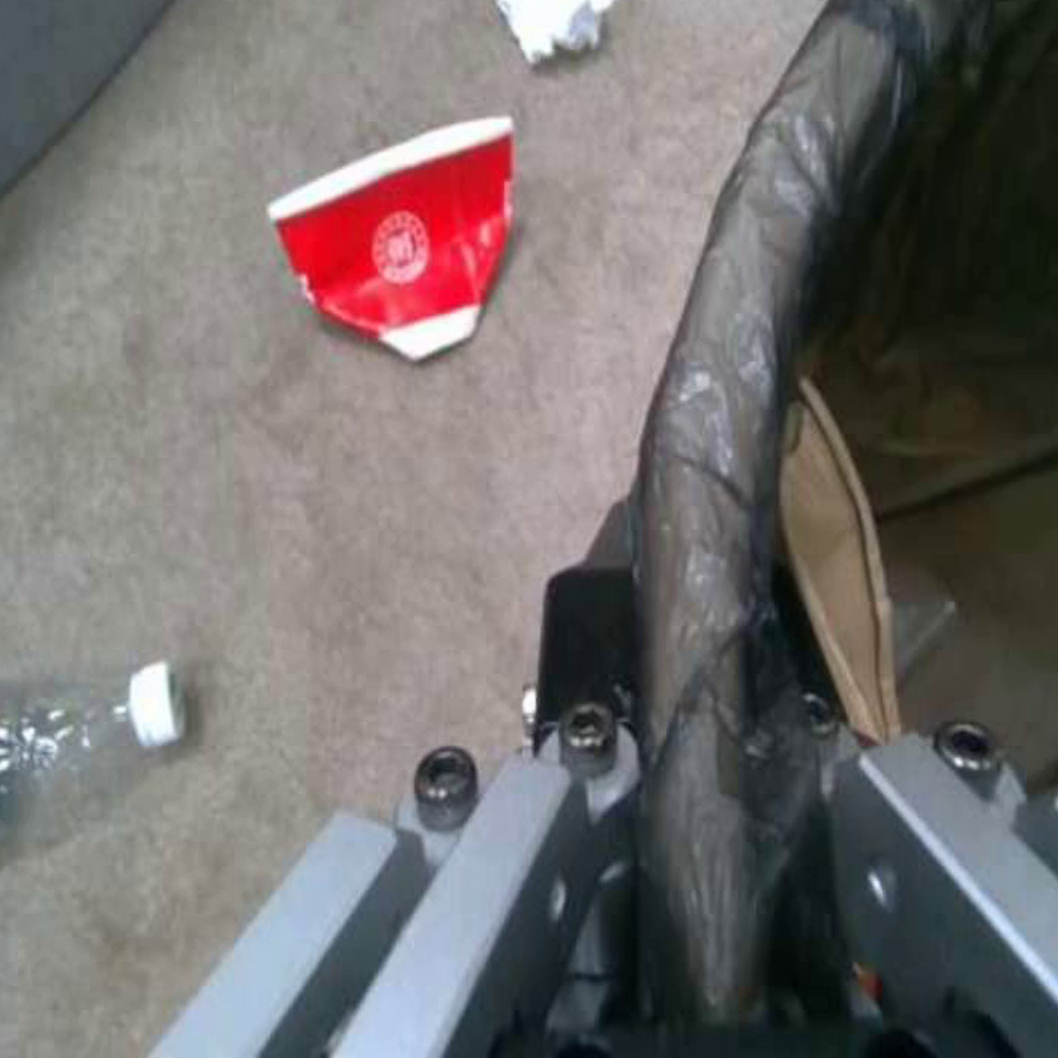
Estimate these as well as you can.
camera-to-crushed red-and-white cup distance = 48.5cm
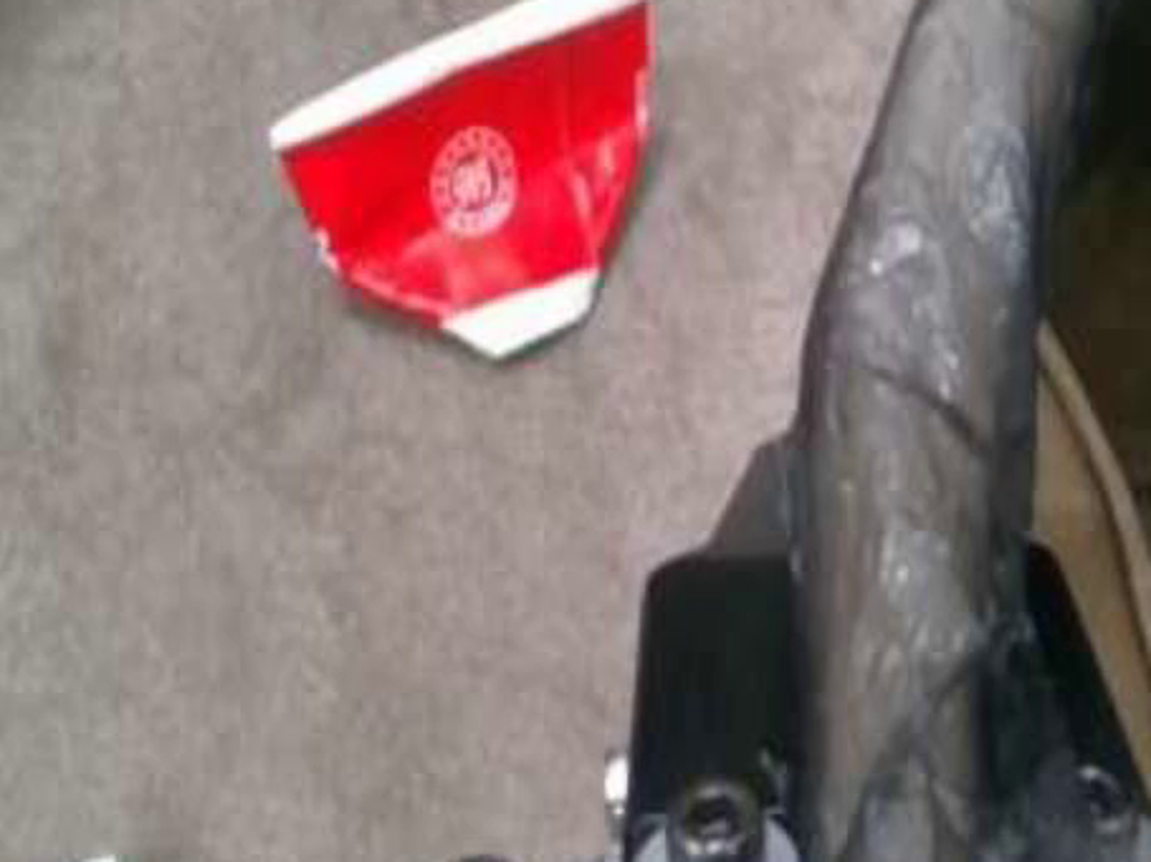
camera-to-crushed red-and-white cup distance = 51.9cm
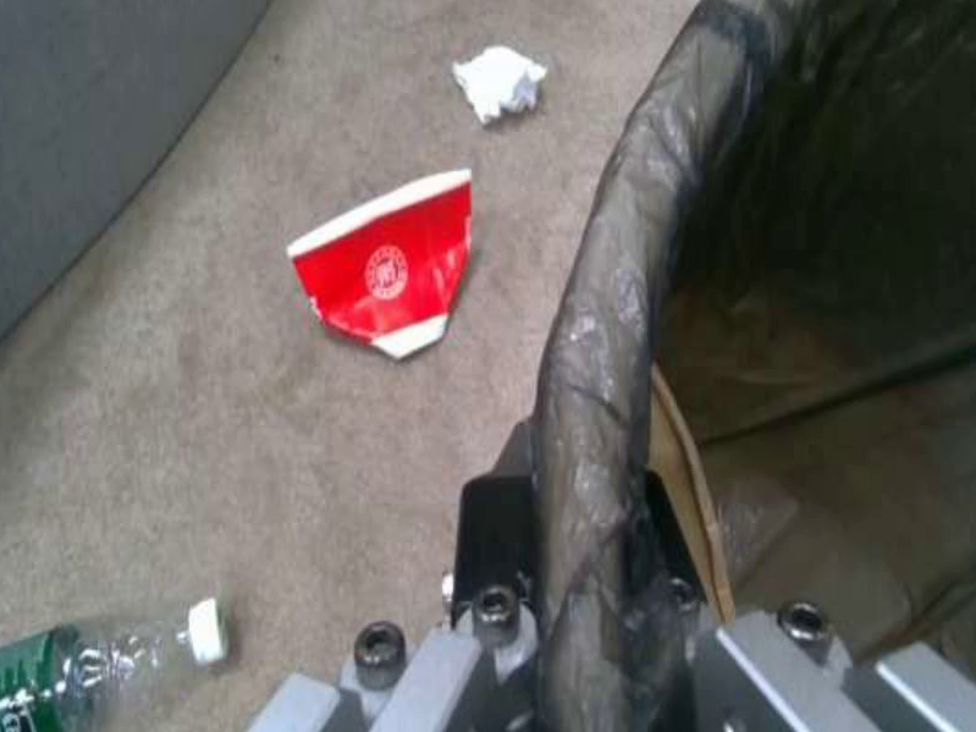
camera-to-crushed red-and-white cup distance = 51.5cm
